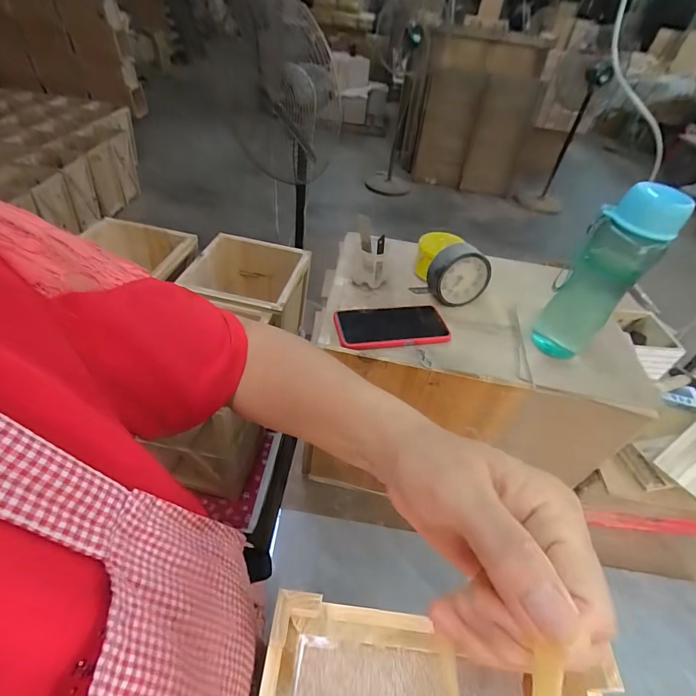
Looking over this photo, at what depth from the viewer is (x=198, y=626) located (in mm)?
196

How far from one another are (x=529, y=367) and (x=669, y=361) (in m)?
0.290

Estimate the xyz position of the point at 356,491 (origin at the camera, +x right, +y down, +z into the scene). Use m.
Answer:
(0.017, 0.283, 0.755)

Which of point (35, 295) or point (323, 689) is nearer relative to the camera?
point (35, 295)

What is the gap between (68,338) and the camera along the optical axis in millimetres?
192

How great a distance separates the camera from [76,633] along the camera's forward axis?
156mm

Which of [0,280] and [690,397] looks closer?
[0,280]

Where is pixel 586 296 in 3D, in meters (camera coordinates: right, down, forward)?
(0.315, -0.068, 0.505)

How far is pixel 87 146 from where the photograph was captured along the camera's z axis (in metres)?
2.170

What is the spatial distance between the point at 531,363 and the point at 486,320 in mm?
97

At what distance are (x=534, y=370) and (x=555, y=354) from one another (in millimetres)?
50

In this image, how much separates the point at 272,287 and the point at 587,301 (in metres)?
0.786

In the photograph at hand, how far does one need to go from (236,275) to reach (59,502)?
3.119 ft

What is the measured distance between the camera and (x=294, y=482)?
2.417ft

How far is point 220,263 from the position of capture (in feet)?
3.419

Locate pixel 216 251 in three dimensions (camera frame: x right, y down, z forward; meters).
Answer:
(-0.350, -0.257, 1.014)

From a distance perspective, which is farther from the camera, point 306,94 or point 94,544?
point 306,94

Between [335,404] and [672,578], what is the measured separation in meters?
0.839

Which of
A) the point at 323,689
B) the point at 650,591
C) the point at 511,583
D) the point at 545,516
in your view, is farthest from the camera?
the point at 650,591

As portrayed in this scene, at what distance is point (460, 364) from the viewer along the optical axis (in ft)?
1.842

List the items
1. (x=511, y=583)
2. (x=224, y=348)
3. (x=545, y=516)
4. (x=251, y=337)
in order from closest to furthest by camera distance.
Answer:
(x=511, y=583), (x=545, y=516), (x=224, y=348), (x=251, y=337)

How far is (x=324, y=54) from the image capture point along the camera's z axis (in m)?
1.095

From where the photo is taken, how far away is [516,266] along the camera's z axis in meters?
0.732
